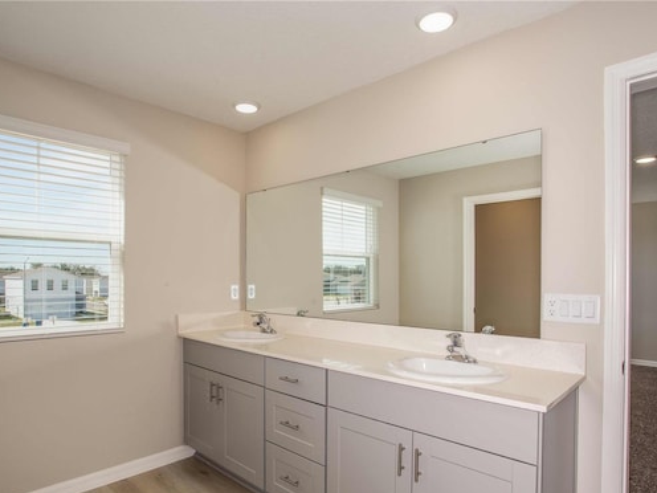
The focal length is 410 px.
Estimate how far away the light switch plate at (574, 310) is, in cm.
167.7
